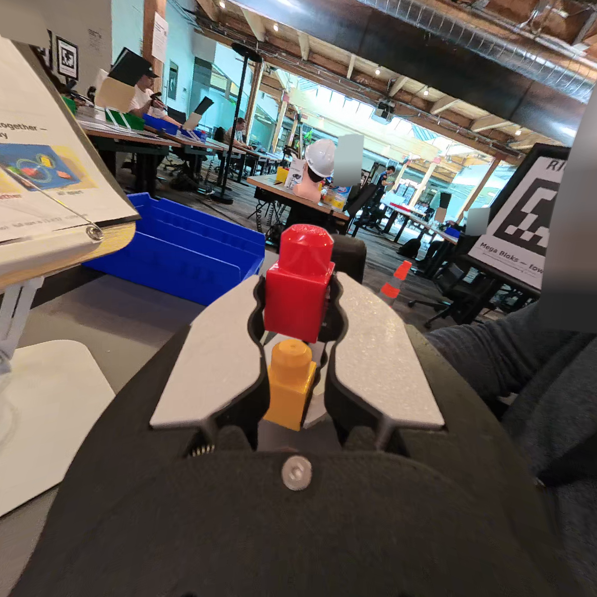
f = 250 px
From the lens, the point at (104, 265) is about forty-three centimetres away.
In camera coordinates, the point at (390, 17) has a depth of three hundred centimetres.
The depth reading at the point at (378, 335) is nine centimetres.
